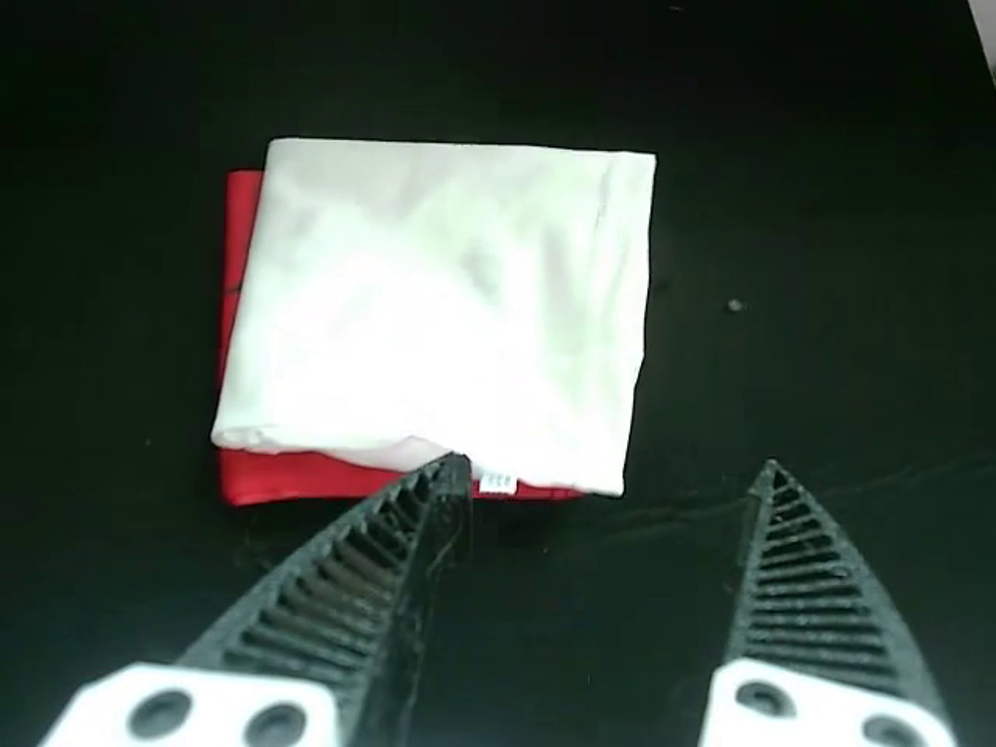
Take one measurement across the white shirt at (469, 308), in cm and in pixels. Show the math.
True span ≈ 17.3 cm
Edge pixels: (242, 286), (643, 326)
Span in the image = √((643 - 242)² + (326 - 286)²) = 403 px
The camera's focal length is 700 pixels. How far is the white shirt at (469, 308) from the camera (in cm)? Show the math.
Depth = focal length · true span / span in the image = 700 · 17.3 / 403 = 30.0 cm
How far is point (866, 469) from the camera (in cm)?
35.8
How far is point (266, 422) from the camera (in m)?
0.271
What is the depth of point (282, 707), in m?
0.074
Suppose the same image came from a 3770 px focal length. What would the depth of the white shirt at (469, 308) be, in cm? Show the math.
Depth = focal length · true span / span in the image = 3770 · 17.3 / 403 = 161.8 cm
